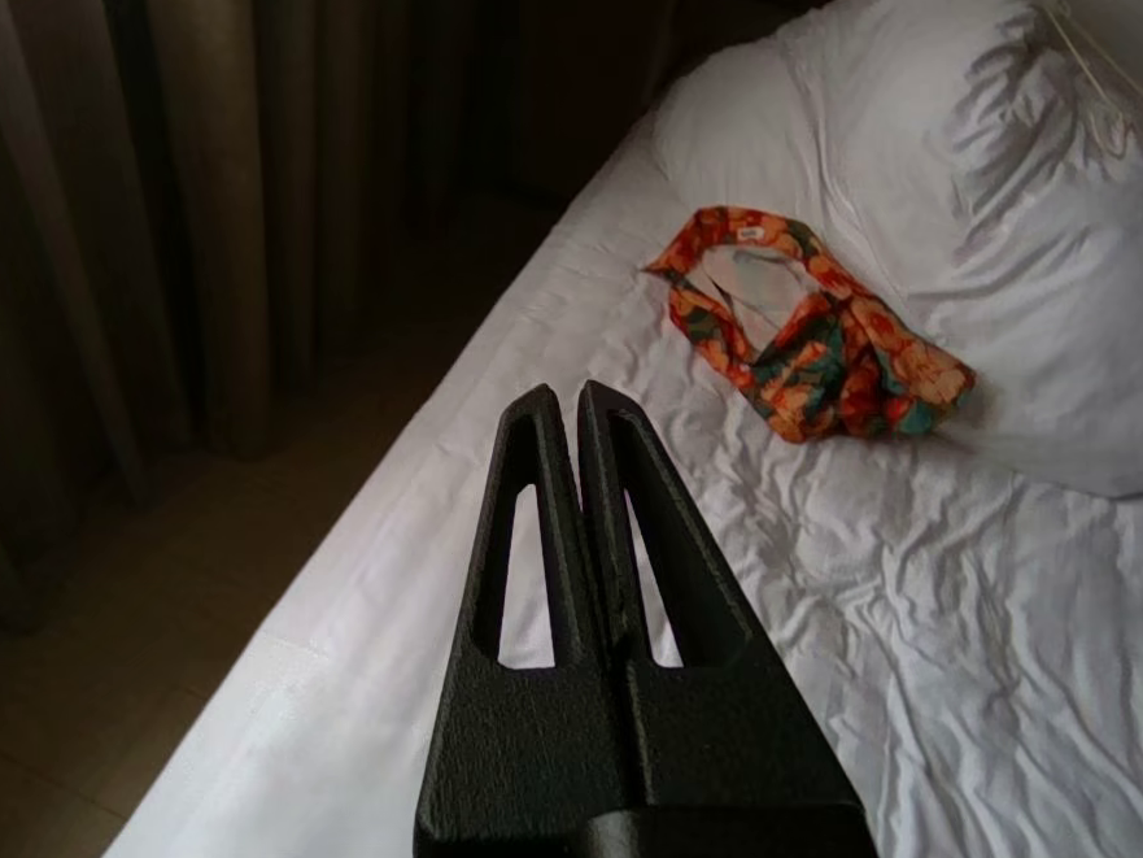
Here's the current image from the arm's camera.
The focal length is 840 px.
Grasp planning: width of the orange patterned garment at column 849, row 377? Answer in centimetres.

I'd put it at 21.3 cm.

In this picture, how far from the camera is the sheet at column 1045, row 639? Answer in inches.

Depth: 36.2 in.

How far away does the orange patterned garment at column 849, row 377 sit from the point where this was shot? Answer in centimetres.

104.2 cm.

